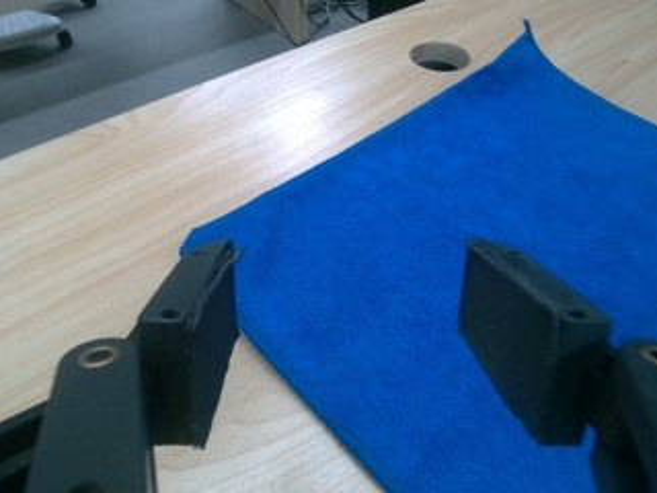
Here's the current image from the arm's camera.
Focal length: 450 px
how far between point (426,226) and point (37,157)
Measure in millimetres. Leave out the unit.
Answer: 250
what is distance between point (653,140) and point (339,239)
Measure in millimetres. Leave out the unit.
Answer: 224
When you look at this picture and think about how far things are from the camera, which would you say is nearer, point (643,44) or point (426,226)?
Answer: point (426,226)
Which sits in front relative to the camera, point (339,239) or point (555,167)?
Answer: point (339,239)
depth of point (653,140)
Measure in millimetres. Leave out the unit.
Answer: 301
Say the depth of point (37,157). Measure in millimetres. Leave out the unit.
Answer: 280
How far into the scene is point (588,255), counting from the camera in millimetres? Leave out the unit.
Answer: 239
Taking depth into account, what's the distance between point (643,44) and point (555,167) in millimetres? Leave out the unit.
Answer: 205
